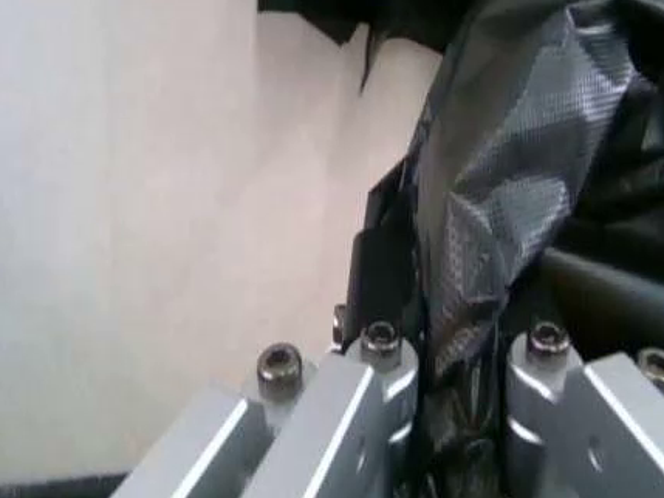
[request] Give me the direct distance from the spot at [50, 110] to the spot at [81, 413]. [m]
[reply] 0.211 m
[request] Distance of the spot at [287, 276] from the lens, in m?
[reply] Around 0.442 m.
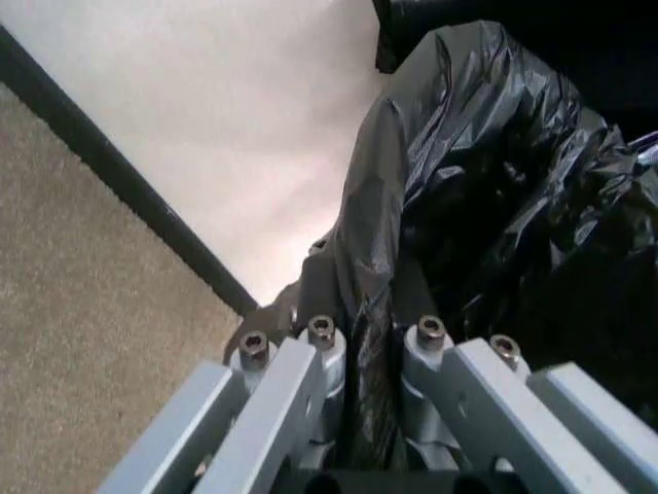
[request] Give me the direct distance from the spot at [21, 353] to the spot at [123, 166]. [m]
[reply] 0.195 m
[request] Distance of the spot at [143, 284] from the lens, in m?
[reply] Around 0.488 m.
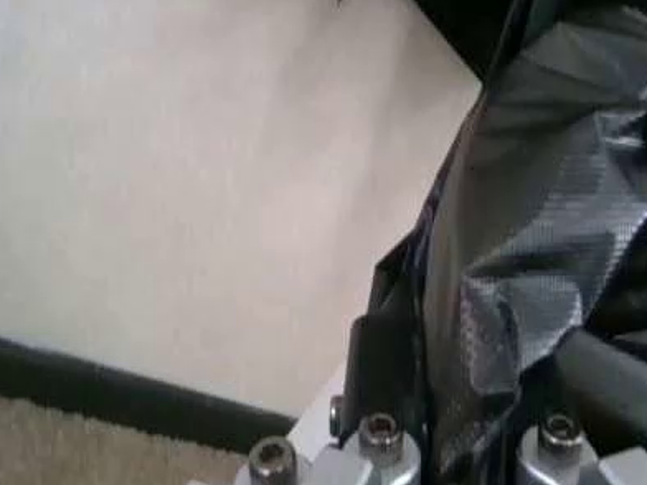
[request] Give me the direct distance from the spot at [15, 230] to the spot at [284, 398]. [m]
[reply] 0.265 m
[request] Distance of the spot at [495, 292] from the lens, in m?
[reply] Around 0.095 m.
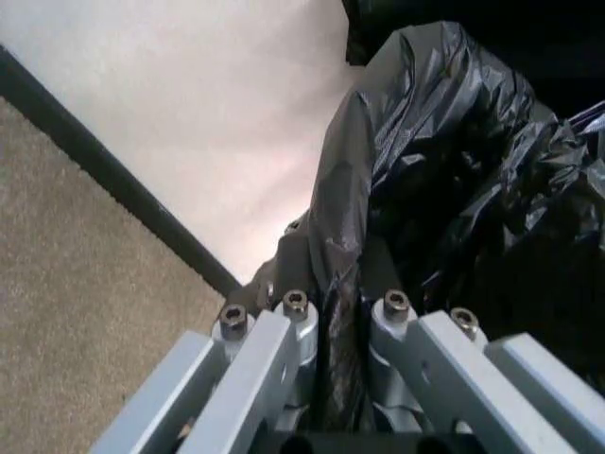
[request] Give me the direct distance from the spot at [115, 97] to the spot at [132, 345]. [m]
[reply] 0.273 m
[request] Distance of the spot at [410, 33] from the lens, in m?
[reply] Around 0.139 m.
